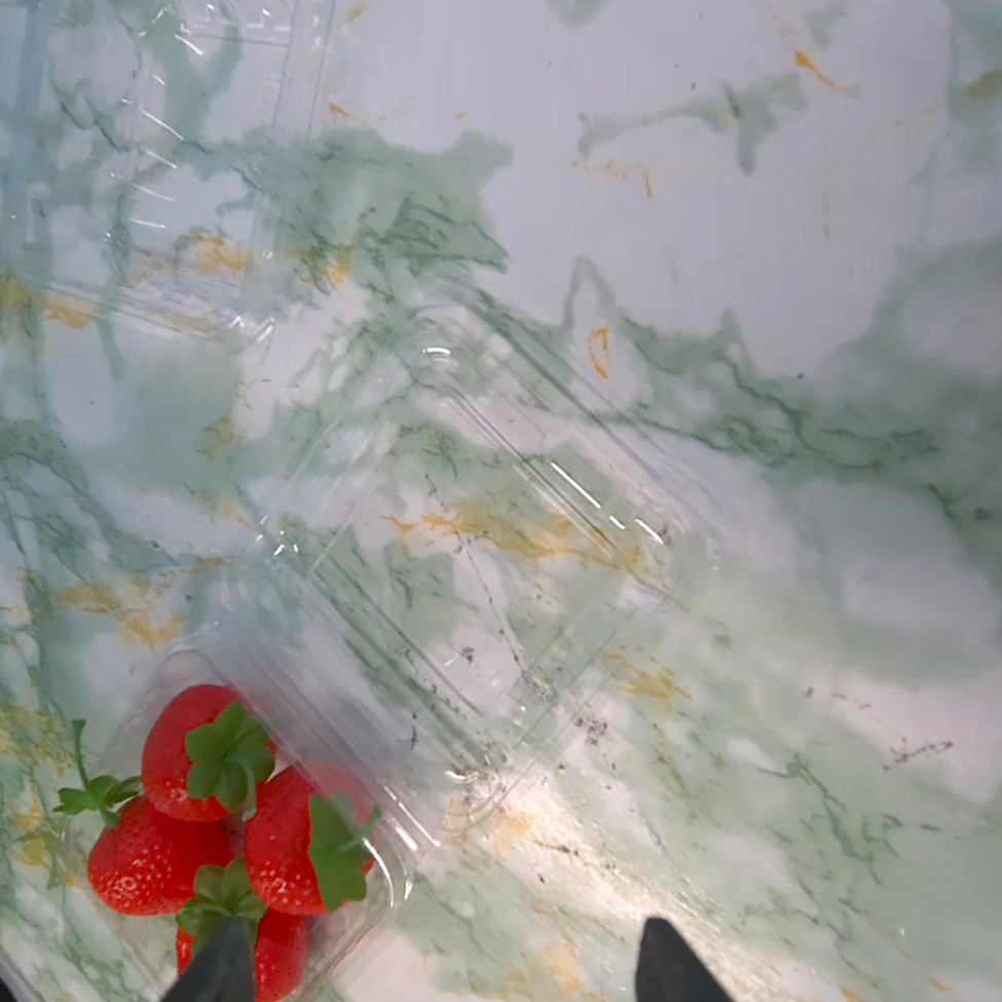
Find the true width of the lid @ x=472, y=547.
Approx. 136 millimeters.

